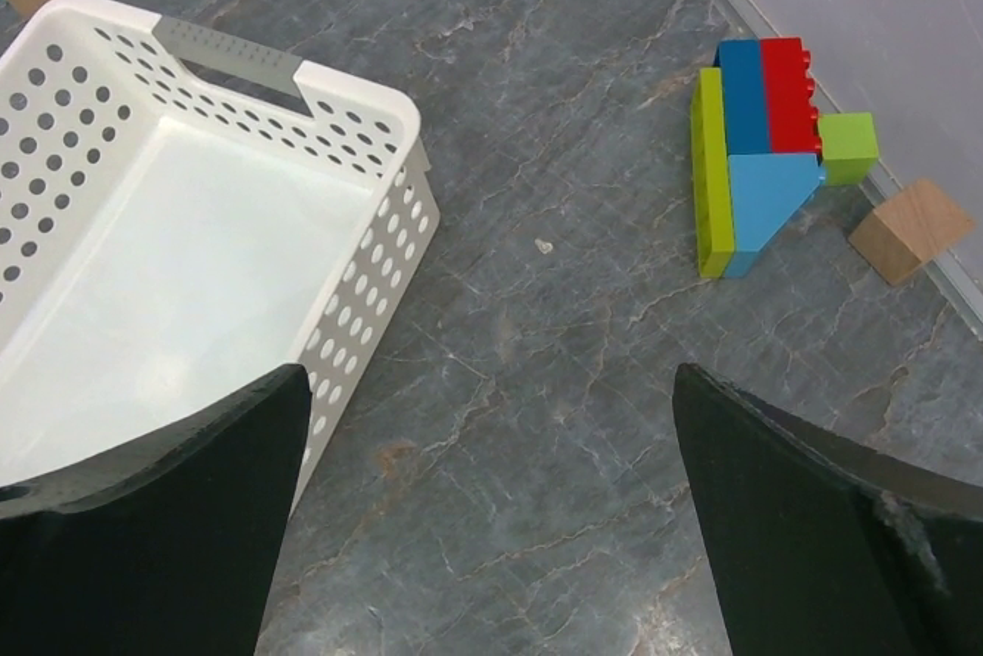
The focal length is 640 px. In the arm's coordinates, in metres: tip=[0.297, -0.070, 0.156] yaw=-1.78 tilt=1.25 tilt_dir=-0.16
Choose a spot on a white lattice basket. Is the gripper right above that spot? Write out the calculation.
White lattice basket: at (305, 90)
Spot straight below the gripper: (540, 456)
Error right in the picture ~ -0.090 m
Error up in the picture ~ 0.143 m
Picture right, in the arm's axes = (cos(yaw), sin(yaw)) = (cos(-1.78), sin(-1.78)) = (-0.208, -0.978)
Picture up, in the arm's axes = (-sin(yaw), cos(yaw)) = (0.978, -0.208)
Move = error right * picture right + error up * picture up = -0.090 * (-0.208, -0.978) + 0.143 * (0.978, -0.208) = (0.159, 0.058) m
Goal = tip + move = (0.297, -0.070) + (0.159, 0.058) = (0.456, -0.012) m
Length of the move = sqrt(0.159**2 + 0.058**2) = 0.169 m
Lined up (within 0.02 m)? 0.169 >= 0.02, so no
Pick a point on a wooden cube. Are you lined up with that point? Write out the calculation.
Wooden cube: at (911, 229)
Spot straight below the gripper: (540, 456)
Error right in the picture ~ 0.162 m
Error up in the picture ~ 0.088 m
Picture right, in the arm's axes = (cos(yaw), sin(yaw)) = (cos(-1.78), sin(-1.78)) = (-0.208, -0.978)
Picture up, in the arm's axes = (-sin(yaw), cos(yaw)) = (0.978, -0.208)
Move = error right * picture right + error up * picture up = 0.162 * (-0.208, -0.978) + 0.088 * (0.978, -0.208) = (0.052, -0.177) m
Goal = tip + move = (0.297, -0.070) + (0.052, -0.177) = (0.349, -0.247) m
Length of the move = sqrt(0.052**2 + (-0.177)**2) = 0.184 m
Lined up (within 0.02 m)? 0.184 >= 0.02, so no
